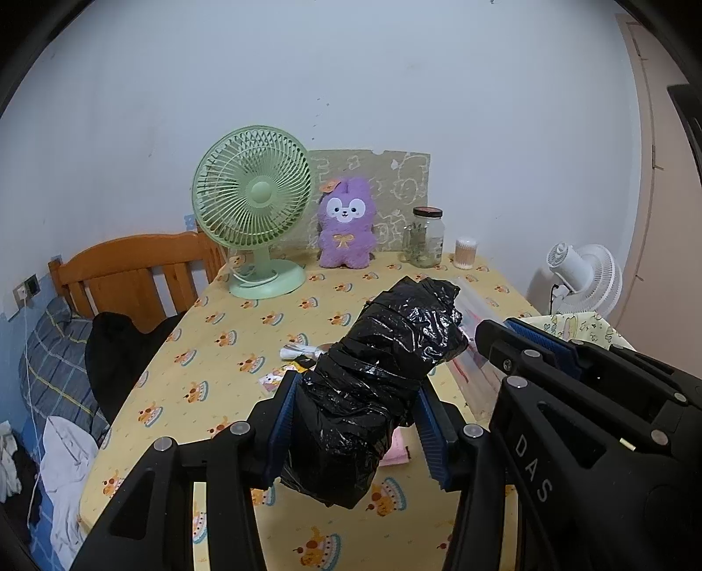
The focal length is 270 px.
the purple plush toy width (inches):
4.8
the purple plush toy at pixel (347, 211) to the green desk fan at pixel (252, 183) dist (inches):
10.7
the black plastic bag roll physical width (inches):
1.7
the black plastic bag roll-the purple plush toy closer to camera:
black plastic bag roll
the wooden headboard camera distance (inches):
25.9
